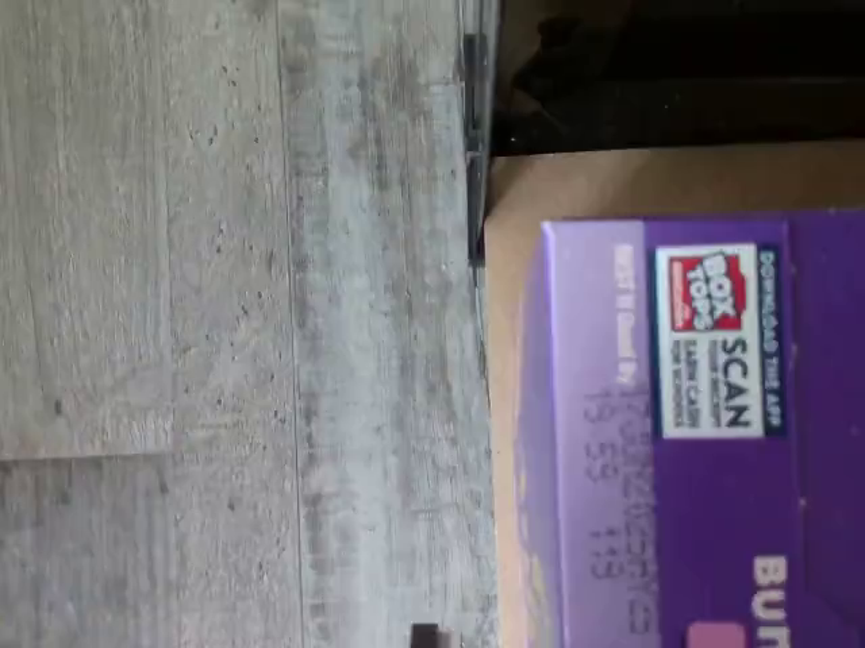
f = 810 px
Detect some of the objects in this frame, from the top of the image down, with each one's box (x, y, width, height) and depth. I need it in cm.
1. black plastic object: [464, 0, 401, 263], 24.1 cm
2. brown cardboard box: [485, 142, 380, 506], 30.8 cm
3. purple cardboard box: [515, 212, 350, 436], 10.4 cm

